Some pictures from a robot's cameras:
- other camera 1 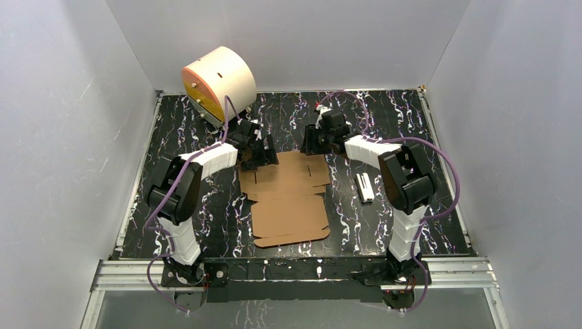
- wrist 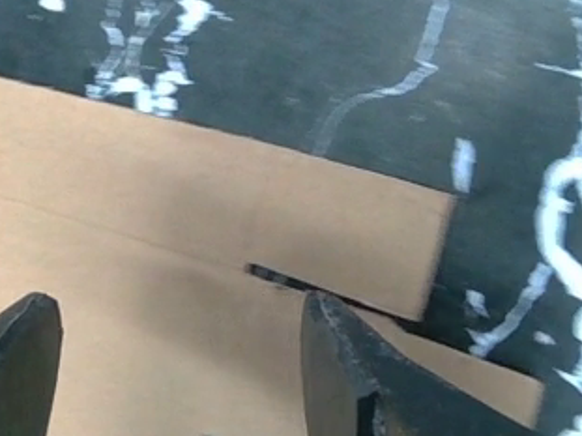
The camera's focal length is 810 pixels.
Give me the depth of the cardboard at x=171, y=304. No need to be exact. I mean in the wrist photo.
19 cm.
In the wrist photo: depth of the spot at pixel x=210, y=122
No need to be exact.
18 cm.
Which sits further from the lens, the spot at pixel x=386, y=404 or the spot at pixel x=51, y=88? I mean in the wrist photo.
The spot at pixel x=51, y=88.
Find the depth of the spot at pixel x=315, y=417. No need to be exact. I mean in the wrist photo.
13 cm.
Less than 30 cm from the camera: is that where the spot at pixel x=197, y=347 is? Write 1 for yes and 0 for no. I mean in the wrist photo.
1
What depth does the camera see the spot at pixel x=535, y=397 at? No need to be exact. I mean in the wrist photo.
17 cm.
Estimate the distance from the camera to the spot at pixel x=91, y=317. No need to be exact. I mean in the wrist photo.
20 cm.
